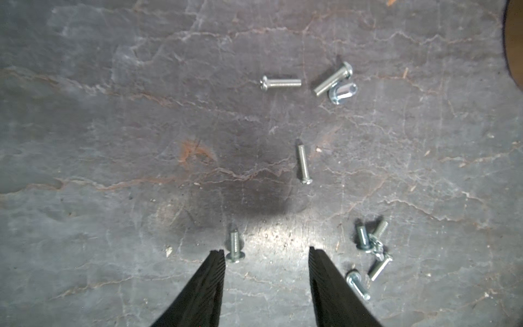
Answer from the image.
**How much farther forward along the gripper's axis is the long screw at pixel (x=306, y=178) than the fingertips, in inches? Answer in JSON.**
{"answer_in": 1.3}

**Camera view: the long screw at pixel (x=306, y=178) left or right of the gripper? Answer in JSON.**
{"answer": "right"}

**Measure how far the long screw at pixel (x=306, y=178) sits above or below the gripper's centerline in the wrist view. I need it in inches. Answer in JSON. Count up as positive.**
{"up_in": 1.1}

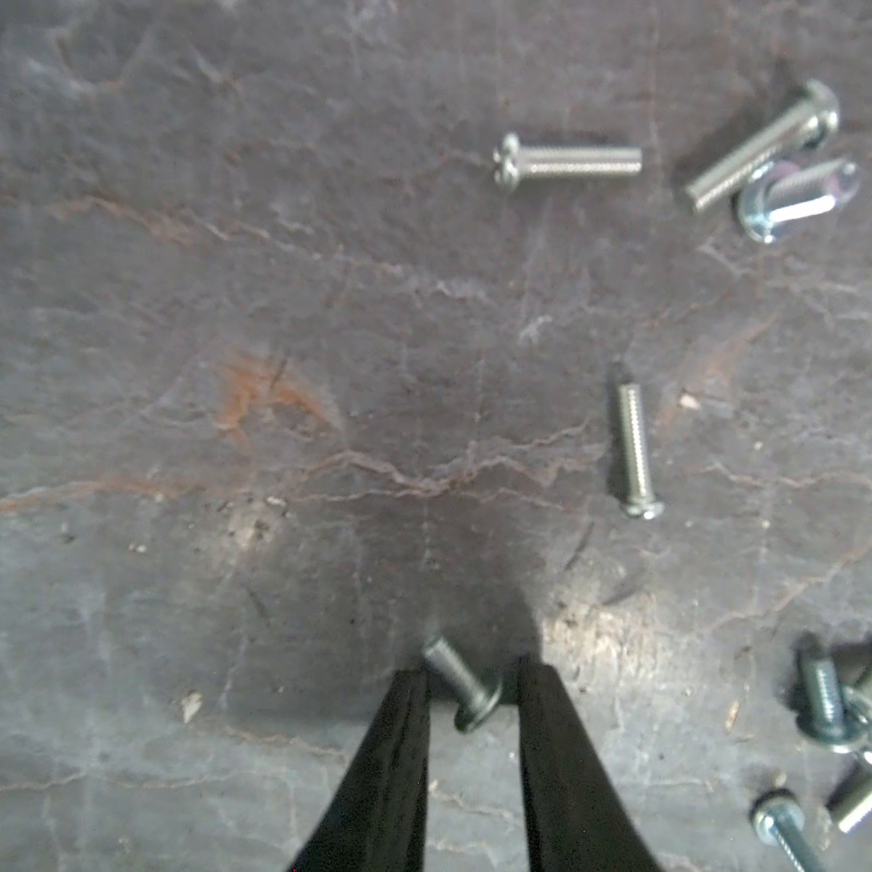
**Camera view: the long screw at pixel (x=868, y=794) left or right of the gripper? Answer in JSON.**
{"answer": "right"}

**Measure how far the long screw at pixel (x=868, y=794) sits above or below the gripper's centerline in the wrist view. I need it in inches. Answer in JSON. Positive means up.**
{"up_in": -1.1}

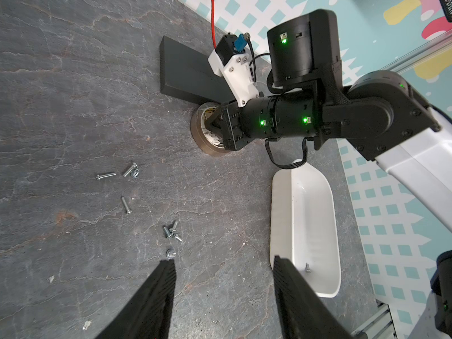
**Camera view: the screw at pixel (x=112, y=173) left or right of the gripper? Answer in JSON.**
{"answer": "left"}

